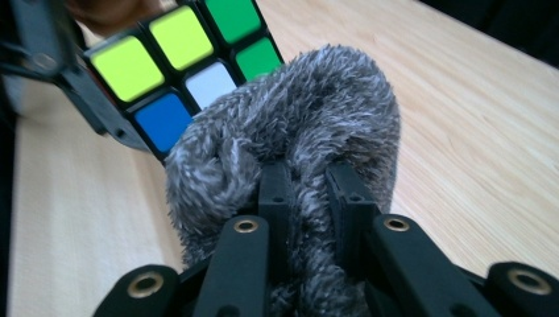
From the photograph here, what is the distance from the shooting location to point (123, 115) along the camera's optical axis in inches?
4.33

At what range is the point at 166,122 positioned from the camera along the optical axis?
11.5 cm

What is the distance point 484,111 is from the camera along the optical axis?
1.009 ft

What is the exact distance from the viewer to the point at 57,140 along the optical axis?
0.25m

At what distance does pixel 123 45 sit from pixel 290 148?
7.5 centimetres

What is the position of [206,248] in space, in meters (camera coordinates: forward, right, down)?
(0.087, -0.022, 0.027)

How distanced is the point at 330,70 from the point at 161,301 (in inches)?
3.35

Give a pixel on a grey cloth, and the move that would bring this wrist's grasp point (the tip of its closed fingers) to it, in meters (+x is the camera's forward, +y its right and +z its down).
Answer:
(310, 144), offset (-0.016, 0.002, -0.013)

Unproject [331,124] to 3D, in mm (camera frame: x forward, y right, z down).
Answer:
(97, 18, -12)

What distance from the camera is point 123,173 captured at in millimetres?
228

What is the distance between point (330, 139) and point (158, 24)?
81 millimetres

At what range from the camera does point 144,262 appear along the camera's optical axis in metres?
0.18

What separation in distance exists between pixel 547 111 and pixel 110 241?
1.449 ft

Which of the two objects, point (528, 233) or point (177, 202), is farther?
point (528, 233)

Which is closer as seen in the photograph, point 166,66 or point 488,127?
point 166,66

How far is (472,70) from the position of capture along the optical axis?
363mm

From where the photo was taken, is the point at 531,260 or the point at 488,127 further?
the point at 488,127

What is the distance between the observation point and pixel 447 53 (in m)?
0.39
